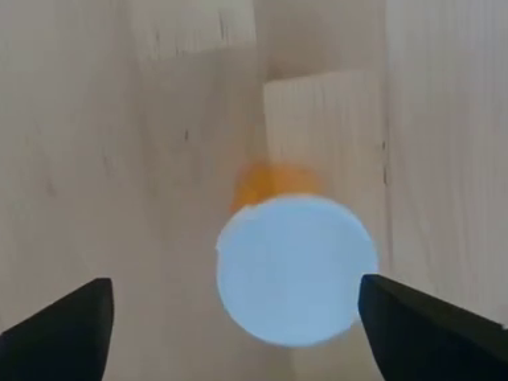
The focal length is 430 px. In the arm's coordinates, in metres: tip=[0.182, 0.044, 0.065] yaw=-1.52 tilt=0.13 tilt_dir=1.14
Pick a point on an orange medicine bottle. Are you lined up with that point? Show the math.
Orange medicine bottle: pixel (275, 185)
Going straight down, the gripper lands at: (243, 279)
Gap right in the picture ≈ 0.012 m
Gap up in the picture ≈ 0.011 m
Picture right, in the arm's axes = (cos(yaw), sin(yaw)) = (cos(-1.52), sin(-1.52)) = (0.051, -0.999)
Picture up, in the arm's axes = (-sin(yaw), cos(yaw)) = (0.999, 0.051)
Move = gap right * picture right + gap up * picture up = 0.012 * (0.051, -0.999) + 0.011 * (0.999, 0.051) = (0.012, -0.011) m
New position = tip + move = (0.182, 0.044) + (0.012, -0.011) = (0.194, 0.033) m
Length of the move = sqrt(0.012^2 + (-0.011)^2) = 0.016 m
Lined up (within 0.02 m)? 0.016 < 0.02, so yes
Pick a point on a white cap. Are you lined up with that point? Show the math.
White cap: pixel (295, 267)
Going straight down, the gripper lands at: (243, 279)
Gap right in the picture ≈ 0.013 m
Gap up in the picture ≈ 0.004 m
Picture right, in the arm's axes = (cos(yaw), sin(yaw)) = (cos(-1.52), sin(-1.52)) = (0.051, -0.999)
Picture up, in the arm's axes = (-sin(yaw), cos(yaw)) = (0.999, 0.051)
Move = gap right * picture right + gap up * picture up = 0.013 * (0.051, -0.999) + 0.004 * (0.999, 0.051) = (0.005, -0.013) m
New position = tip + move = (0.182, 0.044) + (0.005, -0.013) = (0.187, 0.031) m
Length of the move = sqrt(0.005^2 + (-0.013)^2) = 0.014 m
Lined up (within 0.02 m)? 0.014 < 0.02, so yes
